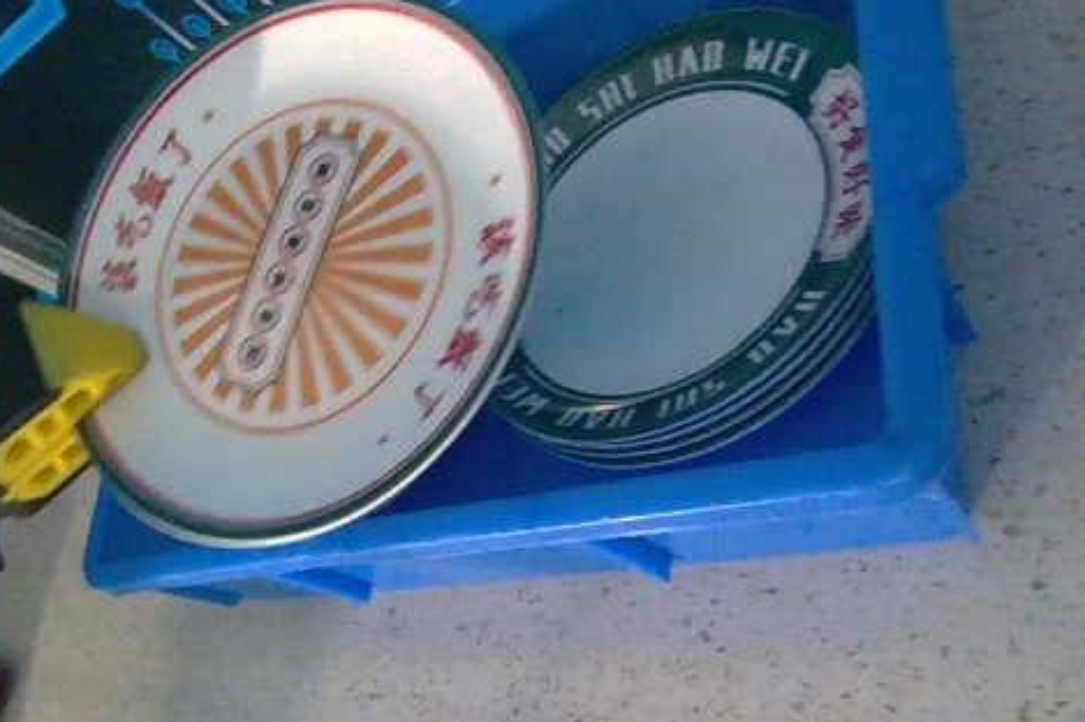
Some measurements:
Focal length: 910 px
Operator: will need to grip the sunburst-patterned plate @ (308, 223), how wide is it
(Unit: mm)
Robot: 174
Operator: What's the z-distance of the sunburst-patterned plate @ (308, 223) from the camera? (Unit: mm)
Robot: 291
